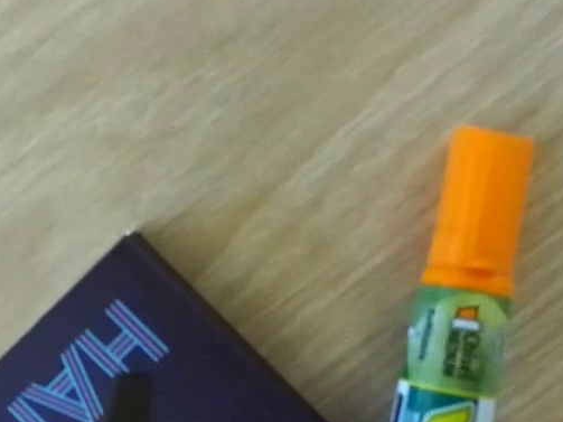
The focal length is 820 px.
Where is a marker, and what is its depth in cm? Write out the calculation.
Location: (444, 403)
Edge pixels: (408, 351), (501, 364)
Span in pixels = √((501 - 408)² + (364 - 351)²) = 94 px
True span ≈ 1.9 cm
Distance = focal length · true span / span in pixels = 820 · 1.9 / 94 = 16.6 cm
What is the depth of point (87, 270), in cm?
19.1
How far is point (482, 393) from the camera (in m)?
0.168
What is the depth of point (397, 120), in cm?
18.4
